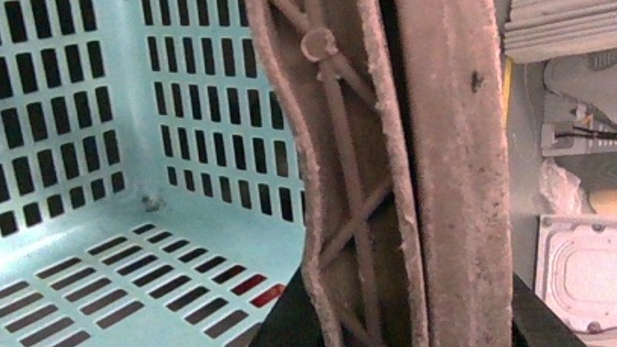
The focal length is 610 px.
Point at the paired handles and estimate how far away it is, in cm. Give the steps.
Pixel: (420, 150)
Opposite edges: (295, 135), (501, 124)
Apparent size = √((501 - 295)² + (135 - 124)²) = 206 px
Physical size ≈ 2.6 cm
Depth = focal length × physical size / apparent size = 610 × 2.6 / 206 = 7.7 cm
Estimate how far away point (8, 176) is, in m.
0.32
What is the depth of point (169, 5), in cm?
34.6
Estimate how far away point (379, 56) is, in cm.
7.2
